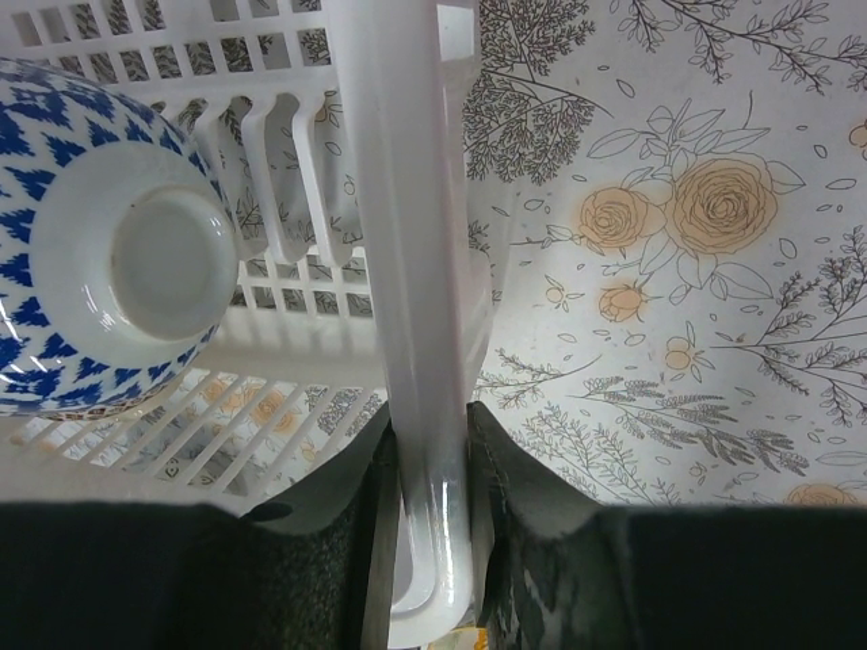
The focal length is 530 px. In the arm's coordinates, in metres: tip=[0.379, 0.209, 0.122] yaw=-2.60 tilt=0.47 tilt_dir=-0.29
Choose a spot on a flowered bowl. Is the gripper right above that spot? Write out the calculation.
Flowered bowl: at (118, 256)
Where the gripper would land: (520, 249)
Error right in the picture: about -0.094 m
Error up in the picture: about 0.034 m
Picture right, in the arm's axes = (cos(yaw), sin(yaw)) = (cos(-2.60), sin(-2.60)) = (-0.857, -0.516)
Picture up, in the arm's axes = (-sin(yaw), cos(yaw)) = (0.516, -0.857)
Move = error right * picture right + error up * picture up = -0.094 * (-0.857, -0.516) + 0.034 * (0.516, -0.857) = (0.098, 0.019) m
Target = tip + move = (0.379, 0.209) + (0.098, 0.019) = (0.477, 0.228) m
Distance to move = sqrt(0.098^2 + 0.019^2) = 0.100 m
Lined up (within 0.02 m)? 0.100 >= 0.02, so no
